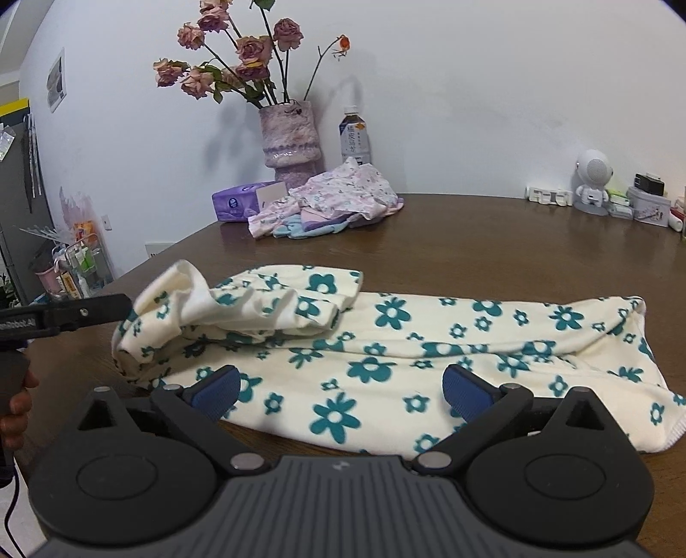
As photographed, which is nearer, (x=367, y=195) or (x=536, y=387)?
(x=536, y=387)

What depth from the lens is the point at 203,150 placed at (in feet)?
2.950

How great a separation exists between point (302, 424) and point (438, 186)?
2.136 ft

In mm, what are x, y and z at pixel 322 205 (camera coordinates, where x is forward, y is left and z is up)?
(512, 32, 136)

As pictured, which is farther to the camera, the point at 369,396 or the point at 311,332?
the point at 311,332

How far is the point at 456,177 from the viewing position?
661 millimetres

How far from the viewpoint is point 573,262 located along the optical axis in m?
0.325

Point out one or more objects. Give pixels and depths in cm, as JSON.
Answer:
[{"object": "brown tabletop", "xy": [472, 232], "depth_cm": 44.5}, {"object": "vase", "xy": [292, 137], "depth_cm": 64.8}]

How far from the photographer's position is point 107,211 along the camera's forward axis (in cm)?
130.3

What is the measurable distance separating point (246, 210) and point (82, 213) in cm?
163.0

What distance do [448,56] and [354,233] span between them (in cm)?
46.8

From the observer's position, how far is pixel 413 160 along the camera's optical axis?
682mm

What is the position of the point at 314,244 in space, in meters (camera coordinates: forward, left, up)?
(0.465, 0.041, 0.065)

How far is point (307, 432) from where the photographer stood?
168 mm

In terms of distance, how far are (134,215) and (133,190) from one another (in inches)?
4.94

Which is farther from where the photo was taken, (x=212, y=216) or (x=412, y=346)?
(x=212, y=216)

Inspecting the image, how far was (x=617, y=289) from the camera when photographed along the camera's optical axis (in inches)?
10.21

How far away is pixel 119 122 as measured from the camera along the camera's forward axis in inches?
39.11
